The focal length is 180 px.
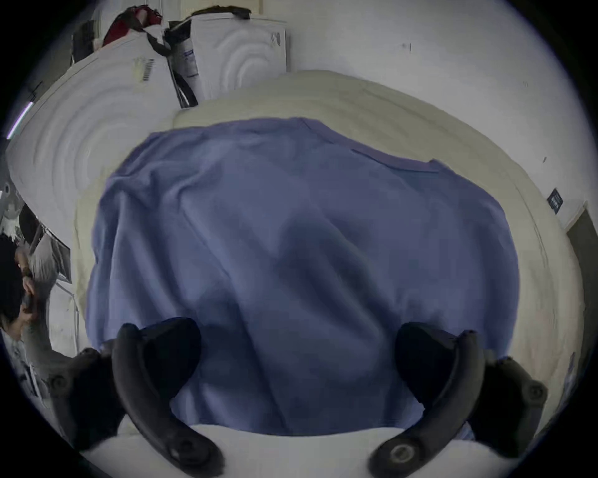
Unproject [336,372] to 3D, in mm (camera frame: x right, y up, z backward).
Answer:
(25, -91, -96)

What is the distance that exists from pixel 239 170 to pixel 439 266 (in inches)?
9.24

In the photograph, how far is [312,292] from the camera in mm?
125

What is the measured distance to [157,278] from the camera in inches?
4.98

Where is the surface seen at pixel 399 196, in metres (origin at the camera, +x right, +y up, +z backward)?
(0.109, 0.047, -0.168)

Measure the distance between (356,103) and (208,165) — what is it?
0.289 m

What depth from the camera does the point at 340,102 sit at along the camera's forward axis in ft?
0.860

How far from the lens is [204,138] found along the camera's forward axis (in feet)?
0.599

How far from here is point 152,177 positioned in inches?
6.25

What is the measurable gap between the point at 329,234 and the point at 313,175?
76 millimetres

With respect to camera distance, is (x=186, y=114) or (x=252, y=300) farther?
(x=186, y=114)

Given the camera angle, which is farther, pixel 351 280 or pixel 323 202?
pixel 323 202

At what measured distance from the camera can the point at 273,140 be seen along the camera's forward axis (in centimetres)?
21.8

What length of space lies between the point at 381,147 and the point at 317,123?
89 millimetres

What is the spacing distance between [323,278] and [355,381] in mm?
81

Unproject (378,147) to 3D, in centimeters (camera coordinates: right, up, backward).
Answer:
(9.1, 10.6, -17.1)

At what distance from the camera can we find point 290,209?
6.13 inches

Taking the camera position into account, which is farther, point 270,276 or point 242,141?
point 242,141

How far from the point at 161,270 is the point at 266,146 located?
0.193m

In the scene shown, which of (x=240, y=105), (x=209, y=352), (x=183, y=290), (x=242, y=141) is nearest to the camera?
(x=209, y=352)

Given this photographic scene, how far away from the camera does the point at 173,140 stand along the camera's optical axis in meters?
0.186

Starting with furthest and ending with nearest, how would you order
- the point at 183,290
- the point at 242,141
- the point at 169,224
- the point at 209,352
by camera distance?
the point at 242,141 > the point at 169,224 > the point at 183,290 > the point at 209,352

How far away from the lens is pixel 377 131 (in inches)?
7.67
